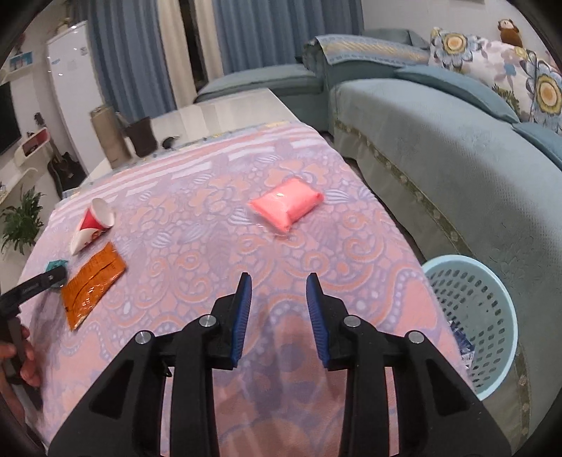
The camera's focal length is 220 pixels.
[request] I'd like to know the distance between pixel (x=275, y=76) and the sofa seen at (x=439, y=141). Tell me briefly.
[reply] My estimate is 1.005 metres.
[request] Distance from camera to the pink packet seen at (x=286, y=206): does it exceed 0.47 metres? Return a boolean.
[reply] False
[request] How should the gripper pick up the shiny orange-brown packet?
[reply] Pinch it gently by its edges.
[request] which is nearer, the sofa seen at (x=439, y=141) or pixel (x=275, y=76)
Tell me briefly.
[reply] The sofa seen at (x=439, y=141), it seems.
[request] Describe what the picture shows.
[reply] A black gripper reaches over a table with a pink patterned cover and a few small packets on it, in a living room with a grey-green sofa and a basket on the floor.
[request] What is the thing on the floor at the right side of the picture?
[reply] It is a pale green plastic basket with holes in its side.
